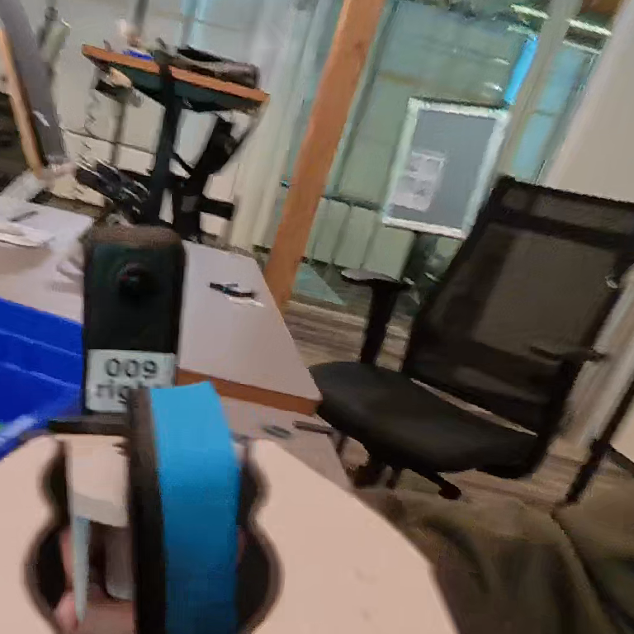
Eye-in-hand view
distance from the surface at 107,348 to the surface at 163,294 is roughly 34 millimetres
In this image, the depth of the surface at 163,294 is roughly 295 millimetres.
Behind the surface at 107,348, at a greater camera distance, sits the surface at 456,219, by 1807 millimetres.
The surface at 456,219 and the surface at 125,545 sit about 1937 millimetres from each other.
